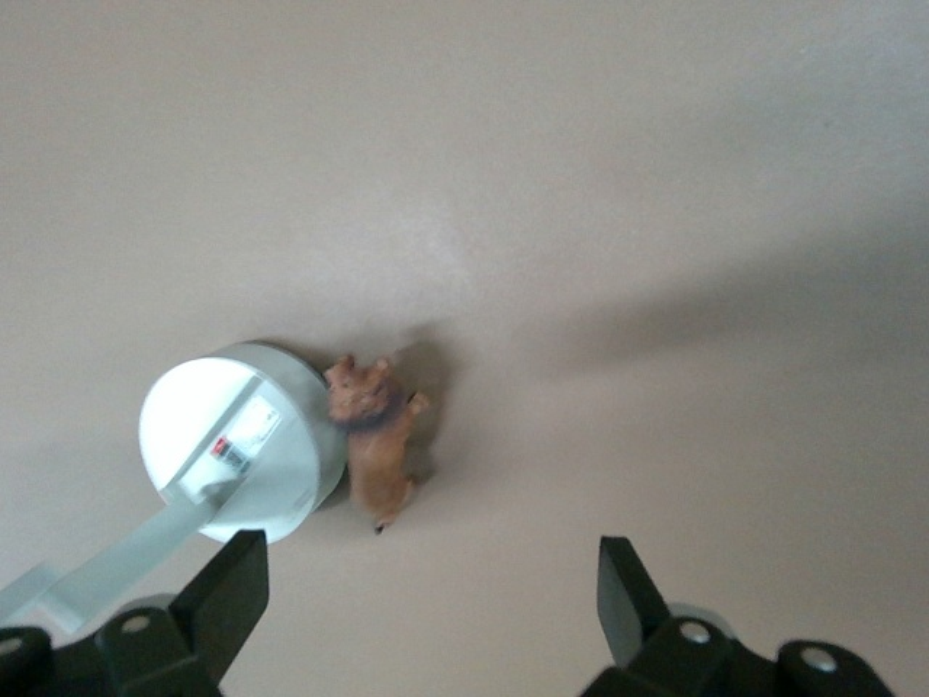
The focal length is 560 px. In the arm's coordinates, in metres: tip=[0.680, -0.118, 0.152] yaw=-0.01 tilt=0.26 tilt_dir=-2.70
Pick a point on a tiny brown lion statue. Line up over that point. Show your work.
Tiny brown lion statue: at (369, 405)
Where the gripper would land: (516, 408)
Gap right in the picture ≈ -0.058 m
Gap up in the picture ≈ 0.019 m
Picture right, in the arm's axes = (cos(yaw), sin(yaw)) = (cos(-0.01), sin(-0.01)) = (1.000, -0.010)
Picture up, in the arm's axes = (-sin(yaw), cos(yaw)) = (0.010, 1.000)
Move = gap right × picture right + gap up × picture up = -0.058 × (1.000, -0.010) + 0.019 × (0.010, 1.000) = (-0.058, 0.020) m
New position = tip + move = (0.680, -0.118) + (-0.058, 0.020) = (0.622, -0.098) m
Length of the move = √((-0.058)² + 0.020²) = 0.061 m
Lined up to begin with (within 0.02 m)? 0.061 ≥ 0.02, so no
